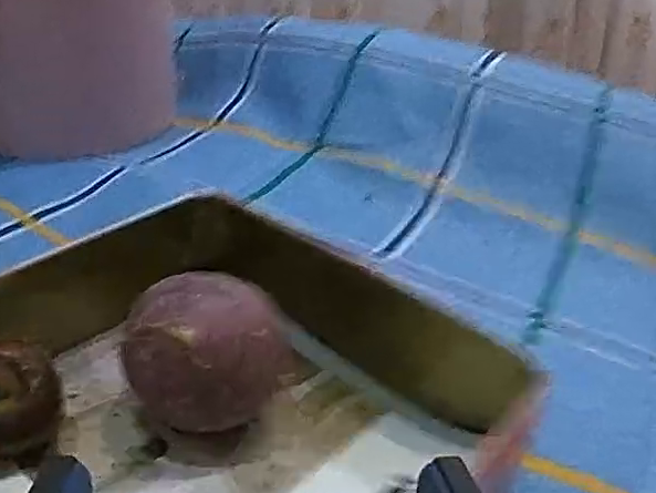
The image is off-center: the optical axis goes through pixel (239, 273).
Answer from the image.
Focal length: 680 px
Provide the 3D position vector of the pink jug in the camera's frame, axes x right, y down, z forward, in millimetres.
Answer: (-108, -132, 374)
